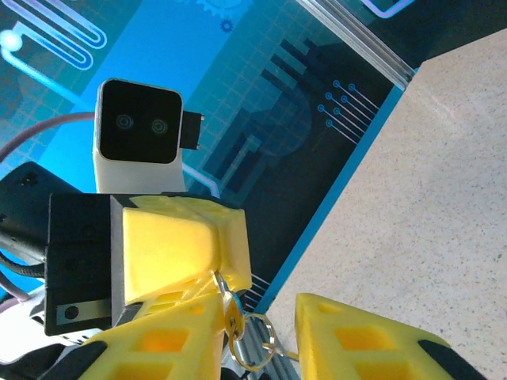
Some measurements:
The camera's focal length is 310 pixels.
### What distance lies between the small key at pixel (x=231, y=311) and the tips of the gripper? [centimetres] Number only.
1

